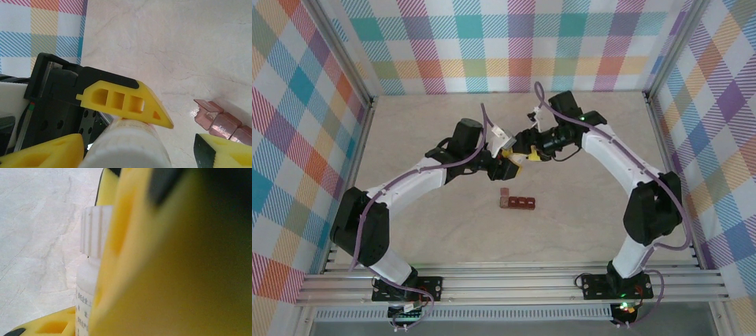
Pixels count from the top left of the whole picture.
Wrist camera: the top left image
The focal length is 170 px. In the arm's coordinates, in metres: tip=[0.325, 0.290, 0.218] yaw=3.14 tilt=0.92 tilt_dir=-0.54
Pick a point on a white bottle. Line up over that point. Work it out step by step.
White bottle: at (125, 157)
Spot straight below the gripper: (168, 131)
Offset right in the picture ≈ 0.022 m, ignoring height (the point only appears left of the landing spot because of the viewpoint)
Offset up in the picture ≈ 0.009 m, ignoring height (the point only appears below the landing spot because of the viewpoint)
Picture right, in the arm's axes = (cos(yaw), sin(yaw)) = (cos(3.14), sin(3.14)) = (-1.000, 0.002)
Picture up, in the arm's axes = (-sin(yaw), cos(yaw)) = (-0.002, -1.000)
Move = offset right × picture right + offset up × picture up = 0.022 × (-1.000, 0.002) + 0.009 × (-0.002, -1.000) = (-0.022, -0.009) m
Goal = tip + move = (0.325, 0.290) + (-0.022, -0.009) = (0.303, 0.281) m
Distance to move = √((-0.022)² + (-0.009)²) = 0.024 m
Lined up already (within 0.02 m)? 0.024 ≥ 0.02, so no
